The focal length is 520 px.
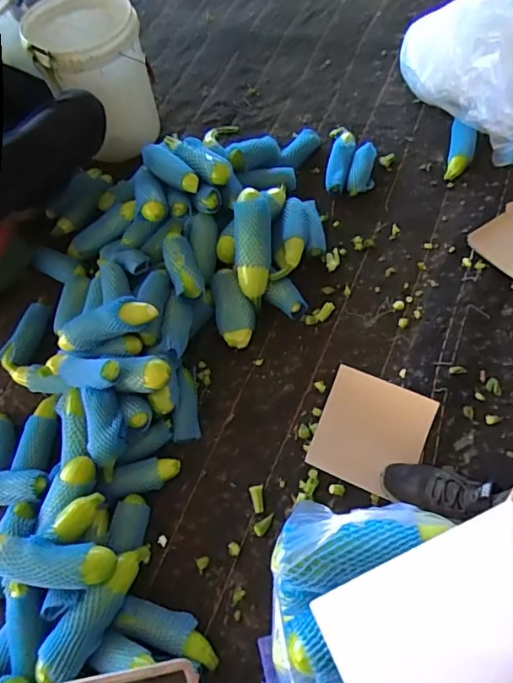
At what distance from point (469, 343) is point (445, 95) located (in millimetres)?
630

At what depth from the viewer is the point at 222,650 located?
2.935 ft

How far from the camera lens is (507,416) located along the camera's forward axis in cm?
101.8

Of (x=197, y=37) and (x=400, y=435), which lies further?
(x=197, y=37)

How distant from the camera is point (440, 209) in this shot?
1262mm

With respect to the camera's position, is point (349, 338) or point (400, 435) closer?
point (400, 435)

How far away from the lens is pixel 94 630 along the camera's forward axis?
0.843m

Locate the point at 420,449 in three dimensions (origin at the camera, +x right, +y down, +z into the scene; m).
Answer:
(0.318, 0.210, 1.003)

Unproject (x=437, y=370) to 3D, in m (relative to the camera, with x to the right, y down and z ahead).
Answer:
(0.376, 0.060, 1.073)

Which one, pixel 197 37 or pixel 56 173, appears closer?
pixel 56 173

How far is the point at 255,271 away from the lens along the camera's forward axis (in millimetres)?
1146

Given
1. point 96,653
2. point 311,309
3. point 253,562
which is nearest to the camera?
point 96,653

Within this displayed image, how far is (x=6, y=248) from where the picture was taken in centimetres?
125.9

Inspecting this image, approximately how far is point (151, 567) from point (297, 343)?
542 mm

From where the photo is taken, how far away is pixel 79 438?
1.028m

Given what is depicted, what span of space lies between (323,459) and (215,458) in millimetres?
230

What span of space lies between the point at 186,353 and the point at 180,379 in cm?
6.5

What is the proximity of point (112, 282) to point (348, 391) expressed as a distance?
0.563 m

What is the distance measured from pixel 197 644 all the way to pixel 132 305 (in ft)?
2.071

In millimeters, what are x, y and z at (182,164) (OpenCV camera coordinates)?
(-170, -410, 1183)

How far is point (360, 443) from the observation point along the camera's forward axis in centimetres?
100.5

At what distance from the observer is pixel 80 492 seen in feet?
3.140

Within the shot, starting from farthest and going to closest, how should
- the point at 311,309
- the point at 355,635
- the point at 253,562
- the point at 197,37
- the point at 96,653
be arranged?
the point at 197,37
the point at 311,309
the point at 253,562
the point at 96,653
the point at 355,635
